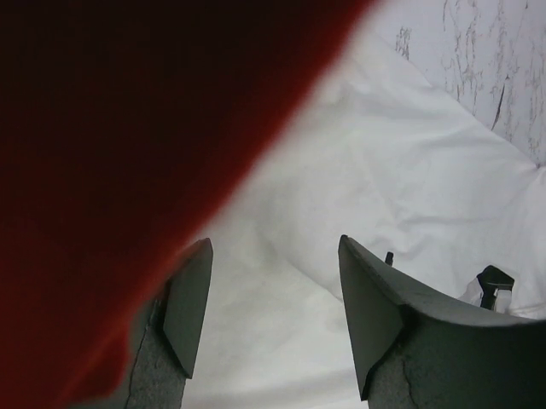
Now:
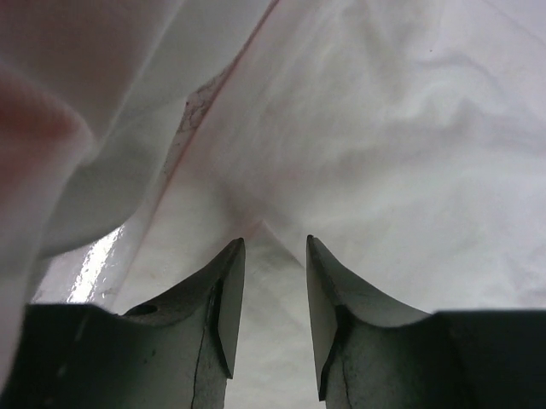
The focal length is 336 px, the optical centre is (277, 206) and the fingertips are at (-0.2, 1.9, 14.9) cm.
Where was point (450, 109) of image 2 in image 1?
[335, 88]
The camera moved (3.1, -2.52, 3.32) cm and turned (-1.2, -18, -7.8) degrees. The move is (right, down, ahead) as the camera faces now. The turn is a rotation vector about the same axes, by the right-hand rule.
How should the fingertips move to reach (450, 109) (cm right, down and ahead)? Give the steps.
In image 1: (335, 88)
Lens distortion: small
With the camera's turn undone = (335, 88) rotated by (1.2, 18, 7.8) degrees = (474, 83)
Disparity in y = 83 - 109 = -26 px
Pixels from centre = 83 - 206 = -123 px
Depth = (focal length * move down - pixels from centre * move ahead) / disparity = (336 * (-2.52) - (-123) * 3.32) / (-26) = (-846.72 - (-408.36)) / (-26) = -438.36 / (-26) = 16.9 cm
Right of the camera = (x - centre x) * depth / focal length = (450 - 277) * 16.9 / 336 = 8.7 cm
Down from the camera = (y - centre y) * depth / focal length = (109 - 206) * 16.9 / 336 = -4.9 cm
Offset = (right, down, depth) - fingertips = (8.7, -4.9, 16.9) - (-0.2, 1.9, 14.9) = (8.9, -6.8, 2.0) cm
Between the fingers? no
